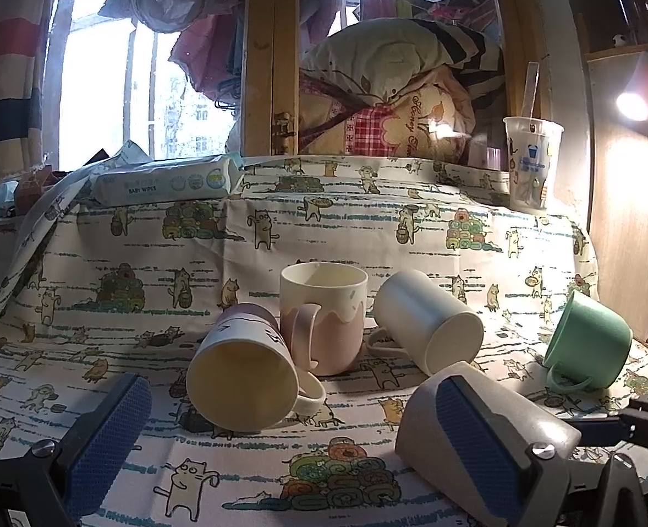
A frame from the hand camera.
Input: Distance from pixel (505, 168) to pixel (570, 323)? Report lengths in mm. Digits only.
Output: 509
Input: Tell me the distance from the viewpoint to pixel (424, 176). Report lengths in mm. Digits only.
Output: 606
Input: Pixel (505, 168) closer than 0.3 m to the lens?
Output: Nope
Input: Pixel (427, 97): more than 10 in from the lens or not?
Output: Yep
